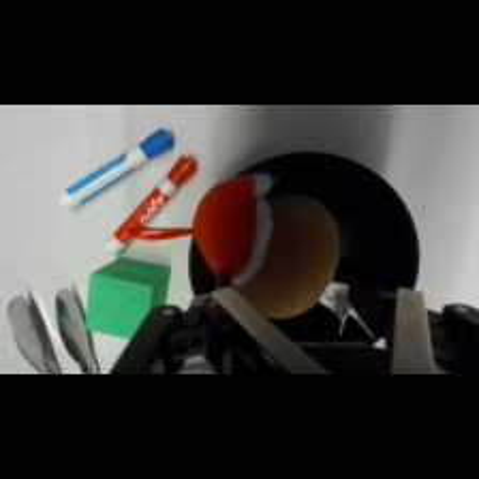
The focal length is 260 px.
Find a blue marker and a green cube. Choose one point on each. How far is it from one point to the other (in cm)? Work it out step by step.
Blue marker: at (118, 170), depth ≈ 23.9 cm
Green cube: at (129, 294), depth ≈ 22.8 cm
Gap in the image plane ≈ 11.4 cm
Depth gap = 23.9 − 22.8 = 1.1 cm
Straight-line distance = √(gap in the image plane² + depth gap²) = √(11.4² + 1.1²) = 11.5 cm
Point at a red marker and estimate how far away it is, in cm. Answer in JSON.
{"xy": [159, 202], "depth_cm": 24.4}
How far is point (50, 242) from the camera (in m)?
0.273
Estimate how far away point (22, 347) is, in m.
0.266
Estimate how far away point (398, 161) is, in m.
0.241
